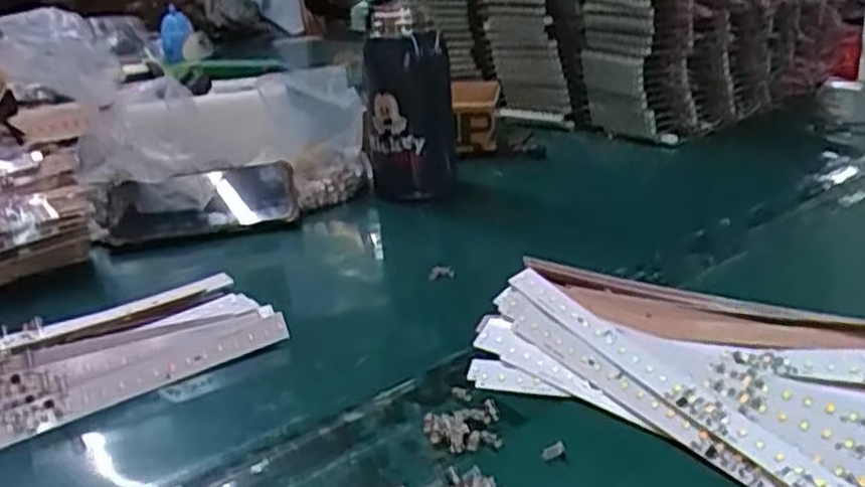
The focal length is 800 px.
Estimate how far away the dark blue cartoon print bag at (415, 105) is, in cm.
76.2
